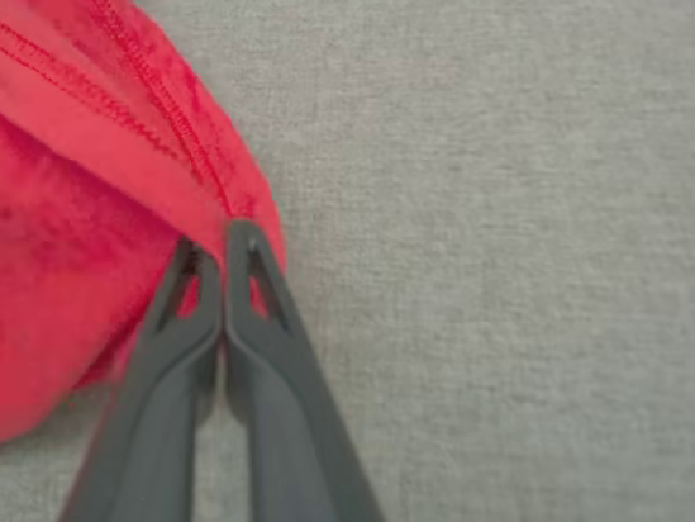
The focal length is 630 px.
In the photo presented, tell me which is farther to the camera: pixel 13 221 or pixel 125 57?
pixel 125 57

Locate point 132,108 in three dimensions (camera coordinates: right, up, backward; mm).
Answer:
(-51, 36, -139)

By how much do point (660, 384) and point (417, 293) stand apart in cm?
5.9

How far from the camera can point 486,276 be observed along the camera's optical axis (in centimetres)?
17.7

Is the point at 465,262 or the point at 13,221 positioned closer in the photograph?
the point at 13,221

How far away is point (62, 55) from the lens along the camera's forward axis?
0.14 meters

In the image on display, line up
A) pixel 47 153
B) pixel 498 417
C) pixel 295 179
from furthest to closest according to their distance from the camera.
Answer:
1. pixel 295 179
2. pixel 498 417
3. pixel 47 153

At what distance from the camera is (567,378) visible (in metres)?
0.17

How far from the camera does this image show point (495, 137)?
19.8 cm

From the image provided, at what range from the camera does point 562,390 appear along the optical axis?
0.16 m

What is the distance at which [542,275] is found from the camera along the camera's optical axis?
0.580ft

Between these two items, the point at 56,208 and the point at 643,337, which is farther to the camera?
the point at 643,337

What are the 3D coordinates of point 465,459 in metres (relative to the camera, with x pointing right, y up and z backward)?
(0.027, -0.046, -0.158)

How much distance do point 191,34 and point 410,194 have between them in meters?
0.11

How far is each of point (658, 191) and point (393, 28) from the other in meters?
0.10

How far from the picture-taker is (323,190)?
0.19 metres

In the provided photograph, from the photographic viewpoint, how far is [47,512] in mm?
156

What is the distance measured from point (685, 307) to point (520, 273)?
39 millimetres

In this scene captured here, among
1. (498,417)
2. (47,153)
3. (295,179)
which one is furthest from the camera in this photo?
(295,179)

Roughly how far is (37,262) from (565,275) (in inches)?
5.36

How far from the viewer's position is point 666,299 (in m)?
0.17

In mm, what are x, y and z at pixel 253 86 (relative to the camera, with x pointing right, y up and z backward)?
(-33, 62, -215)

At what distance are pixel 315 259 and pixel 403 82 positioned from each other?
7.2 centimetres
